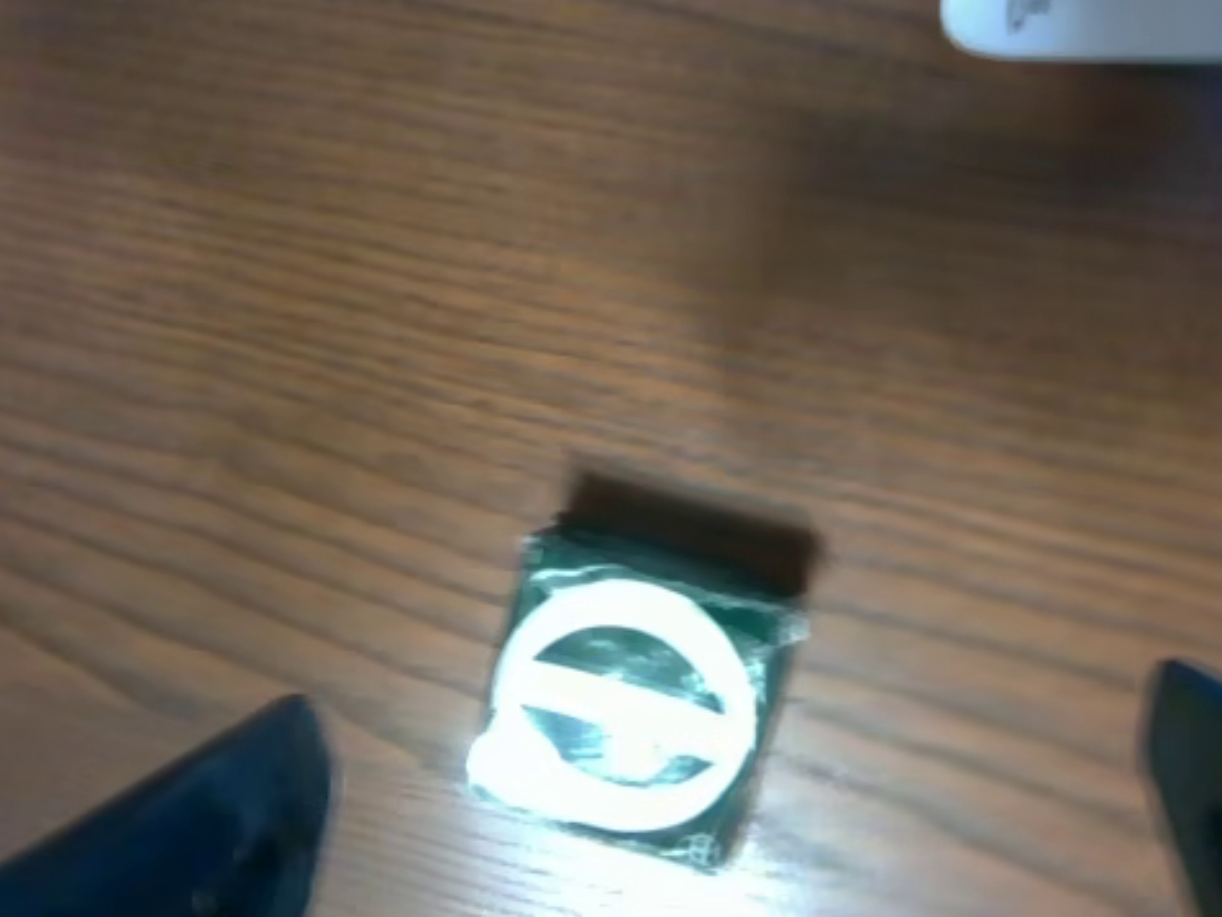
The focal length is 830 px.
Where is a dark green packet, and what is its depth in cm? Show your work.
Location: (649, 534)
Opposite edges: (596, 835), (692, 493)
Size in the image = sqrt((692 - 596)**2 + (835 - 493)**2) = 355 px
Real size ~ 8.0 cm
Distance = focal length * real size / size in the image = 830 * 8.0 / 355 = 18.7 cm
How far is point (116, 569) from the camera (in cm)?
22.3
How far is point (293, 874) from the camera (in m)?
0.086
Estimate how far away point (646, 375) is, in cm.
20.3
